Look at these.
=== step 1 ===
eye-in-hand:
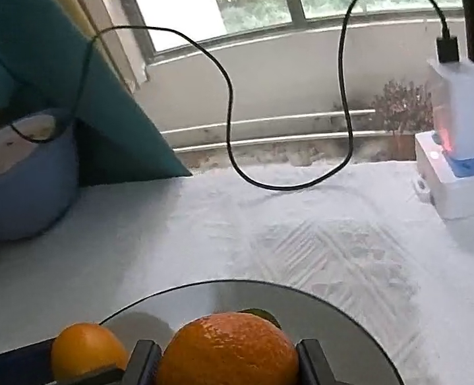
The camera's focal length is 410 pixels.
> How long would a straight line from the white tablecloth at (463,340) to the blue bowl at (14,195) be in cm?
33.5 cm
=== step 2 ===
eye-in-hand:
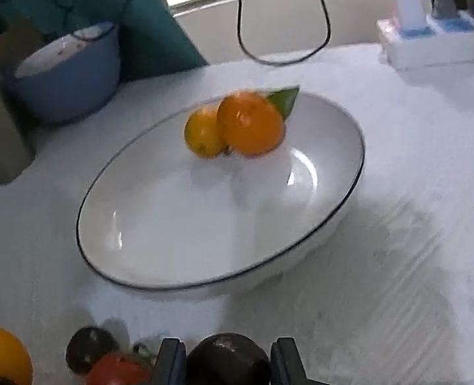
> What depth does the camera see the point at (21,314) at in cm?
23.3 cm
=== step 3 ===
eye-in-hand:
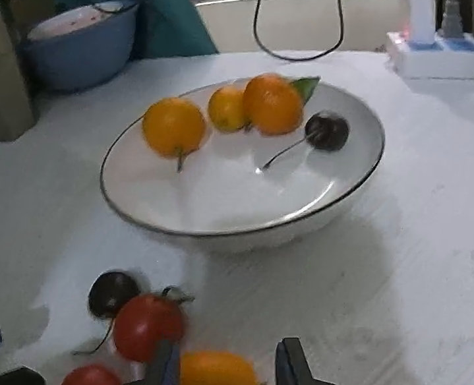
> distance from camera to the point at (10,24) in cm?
34.5 cm
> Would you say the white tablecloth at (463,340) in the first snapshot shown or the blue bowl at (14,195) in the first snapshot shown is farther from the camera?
the blue bowl
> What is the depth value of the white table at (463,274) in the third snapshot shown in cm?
17.5 cm
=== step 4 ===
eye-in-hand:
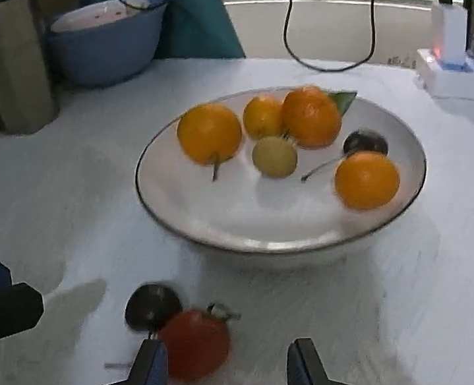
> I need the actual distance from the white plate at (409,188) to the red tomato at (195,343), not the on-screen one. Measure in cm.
14.2 cm
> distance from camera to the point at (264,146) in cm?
25.4 cm
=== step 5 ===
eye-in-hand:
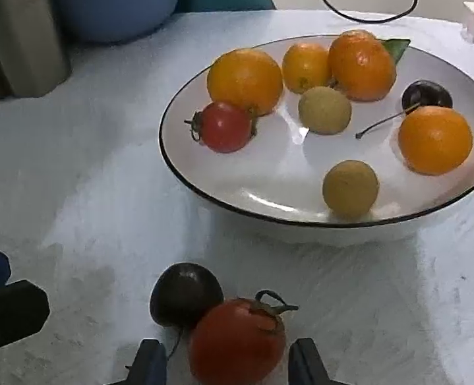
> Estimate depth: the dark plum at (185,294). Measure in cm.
14.1 cm
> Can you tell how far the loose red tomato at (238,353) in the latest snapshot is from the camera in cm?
11.8 cm
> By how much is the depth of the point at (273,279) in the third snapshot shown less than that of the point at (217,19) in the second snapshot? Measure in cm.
166.7 cm
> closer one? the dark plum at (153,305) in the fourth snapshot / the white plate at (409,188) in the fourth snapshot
the dark plum
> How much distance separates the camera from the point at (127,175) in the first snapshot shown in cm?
37.7 cm
